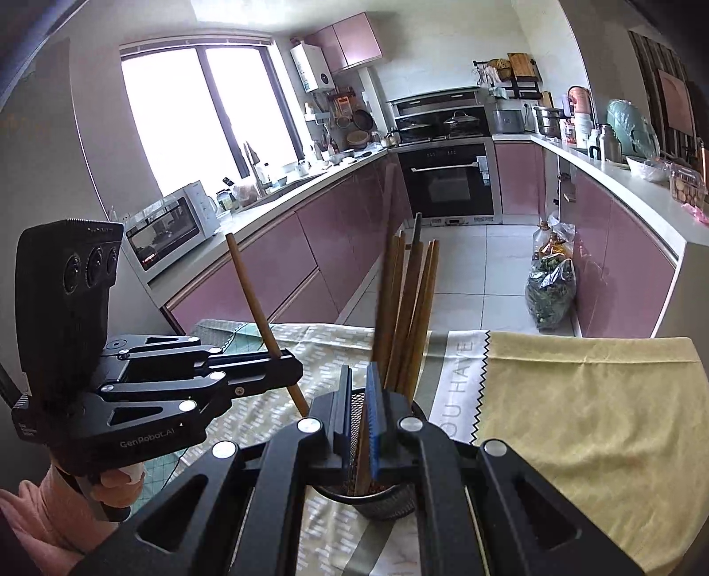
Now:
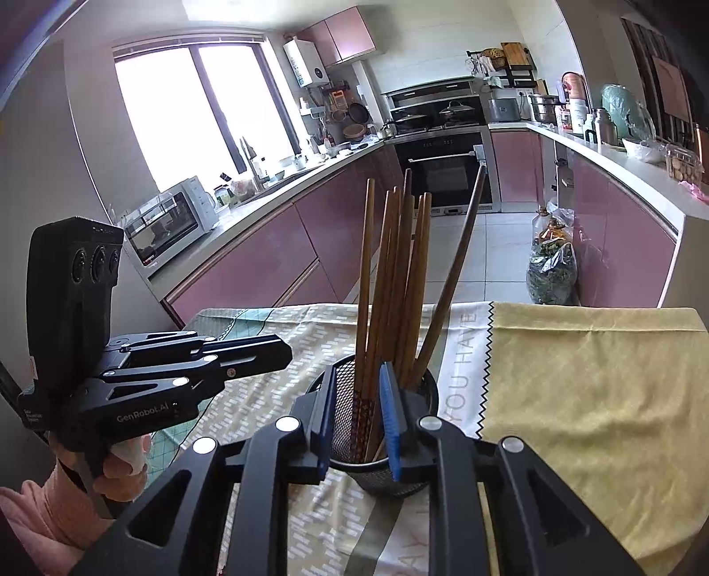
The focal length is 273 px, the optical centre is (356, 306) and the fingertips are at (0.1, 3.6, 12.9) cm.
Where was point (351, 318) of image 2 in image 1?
[350, 341]
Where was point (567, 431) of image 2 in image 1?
[553, 463]
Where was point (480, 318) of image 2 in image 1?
[476, 347]
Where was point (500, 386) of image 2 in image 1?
[491, 415]
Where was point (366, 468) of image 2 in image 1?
[360, 501]
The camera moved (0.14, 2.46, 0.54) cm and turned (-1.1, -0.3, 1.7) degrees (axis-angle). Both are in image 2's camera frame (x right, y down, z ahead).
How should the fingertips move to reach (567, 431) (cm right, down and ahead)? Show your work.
Match in image 1: (553, 463)
Lens distortion: too large to triangulate
Depth by eye: about 16.4 cm
Right of the camera: about 18.2 cm
Down from the camera: about 10.8 cm
Offset = (right, down, depth) - fingertips = (18.2, 10.8, 16.4) - (0.1, 3.6, 12.9) = (18.1, 7.2, 3.5) cm
Between the fingers? no
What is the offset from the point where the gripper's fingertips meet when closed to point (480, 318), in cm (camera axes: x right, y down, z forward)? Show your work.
Match in image 1: (476, 347)
Lens distortion: too large to triangulate
Depth by eye: about 29.7 cm
Right of the camera: about 14.5 cm
Down from the camera: about 1.4 cm
Offset = (right, down, depth) - fingertips = (14.5, 1.4, 29.7) - (0.1, 3.6, 12.9) = (14.4, -2.2, 16.8) cm
Between the fingers? no
